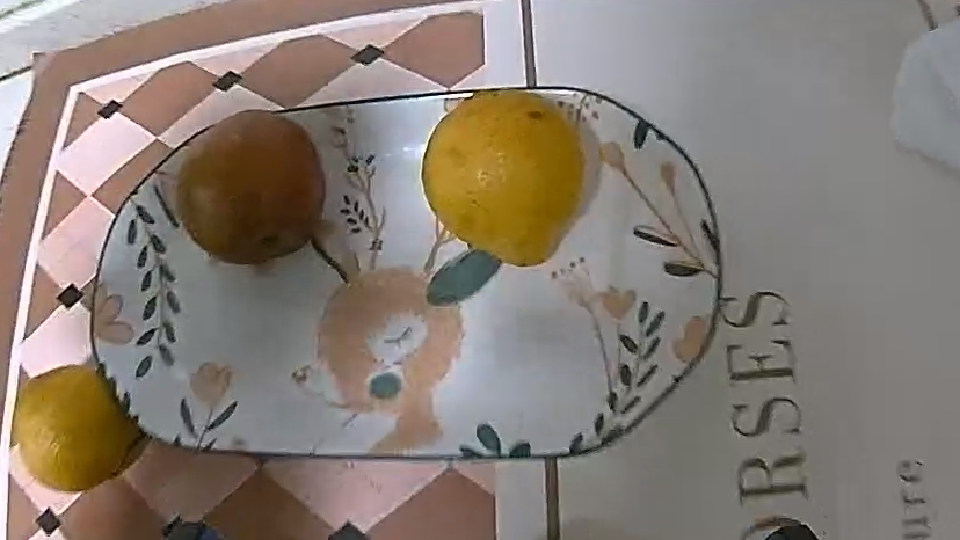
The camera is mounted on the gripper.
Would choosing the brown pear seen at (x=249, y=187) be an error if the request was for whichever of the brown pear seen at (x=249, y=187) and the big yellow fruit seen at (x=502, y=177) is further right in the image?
yes
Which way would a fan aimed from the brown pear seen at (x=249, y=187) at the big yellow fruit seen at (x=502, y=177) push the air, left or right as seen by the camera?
right
